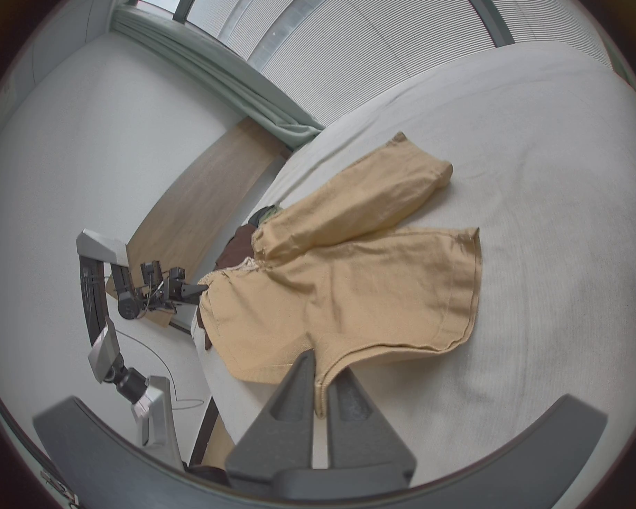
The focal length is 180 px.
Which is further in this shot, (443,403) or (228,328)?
(228,328)

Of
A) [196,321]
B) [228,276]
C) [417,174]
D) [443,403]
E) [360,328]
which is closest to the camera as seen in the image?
[443,403]

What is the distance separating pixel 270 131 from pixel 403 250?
1.368 m

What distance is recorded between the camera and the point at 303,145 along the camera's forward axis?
1192 millimetres

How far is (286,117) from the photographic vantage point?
1.055 m

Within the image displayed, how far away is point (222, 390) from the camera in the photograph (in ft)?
0.965

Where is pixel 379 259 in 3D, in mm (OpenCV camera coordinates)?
(71, 6, 200)

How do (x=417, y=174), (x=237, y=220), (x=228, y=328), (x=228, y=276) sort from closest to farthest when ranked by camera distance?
(x=417, y=174) < (x=228, y=328) < (x=228, y=276) < (x=237, y=220)

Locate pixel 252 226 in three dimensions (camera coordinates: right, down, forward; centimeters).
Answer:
(-23.0, -10.0, 61.2)

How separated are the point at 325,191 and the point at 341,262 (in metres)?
0.191

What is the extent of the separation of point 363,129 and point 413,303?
611 millimetres

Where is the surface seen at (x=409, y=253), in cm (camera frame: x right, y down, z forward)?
(9.6, -0.2, 17.5)

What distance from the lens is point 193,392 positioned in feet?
2.531

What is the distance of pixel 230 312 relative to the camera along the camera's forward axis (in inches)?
11.00

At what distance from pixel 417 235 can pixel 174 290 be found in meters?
0.488

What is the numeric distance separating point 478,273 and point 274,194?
0.868 m

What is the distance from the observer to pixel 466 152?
0.622 ft

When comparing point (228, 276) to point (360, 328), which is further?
point (228, 276)

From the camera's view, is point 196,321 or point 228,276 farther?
point 196,321

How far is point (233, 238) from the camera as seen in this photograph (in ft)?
2.123

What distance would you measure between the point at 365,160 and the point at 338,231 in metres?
0.211

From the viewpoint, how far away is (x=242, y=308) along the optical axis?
28.5 cm

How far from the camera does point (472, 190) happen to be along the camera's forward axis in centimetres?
16.1
